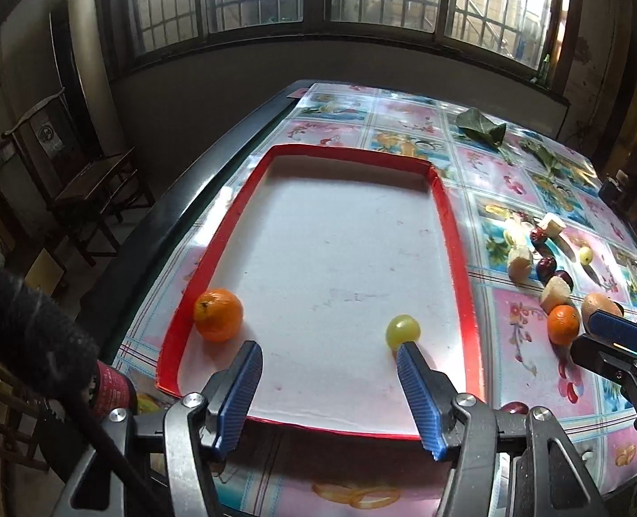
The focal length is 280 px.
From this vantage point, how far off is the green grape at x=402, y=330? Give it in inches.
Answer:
about 7 inches
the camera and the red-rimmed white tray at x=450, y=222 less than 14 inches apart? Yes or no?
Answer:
yes
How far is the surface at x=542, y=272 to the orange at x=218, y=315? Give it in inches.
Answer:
about 12 inches
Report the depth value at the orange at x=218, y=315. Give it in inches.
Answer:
about 7 inches
